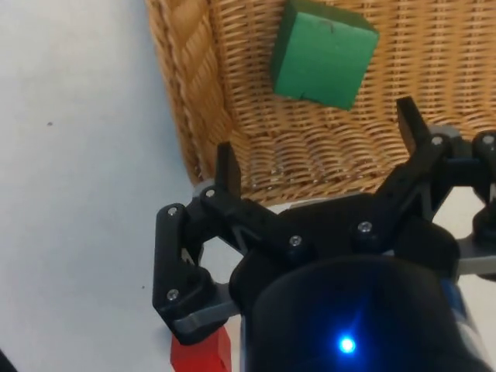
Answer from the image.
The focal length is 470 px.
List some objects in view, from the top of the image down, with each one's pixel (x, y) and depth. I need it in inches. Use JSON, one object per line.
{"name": "green block", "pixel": [322, 53], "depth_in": 10.8}
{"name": "wicker basket", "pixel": [214, 56], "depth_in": 12.7}
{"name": "red block", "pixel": [213, 354], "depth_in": 17.9}

